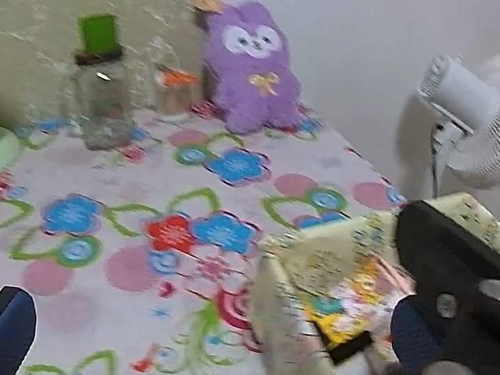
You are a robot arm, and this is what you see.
1. Looking at the picture, what's the actual width of the purple plush? Reply in plain English.
The purple plush has a width of 117 mm.
2. Can you tell how far the white floor fan is from the camera? Reply in plain English.
Seen from the camera, the white floor fan lies at a depth of 697 mm.
3. Could you estimate how far the purple plush is from the camera? Reply in plain English.
The purple plush lies at roughly 639 mm from the camera.
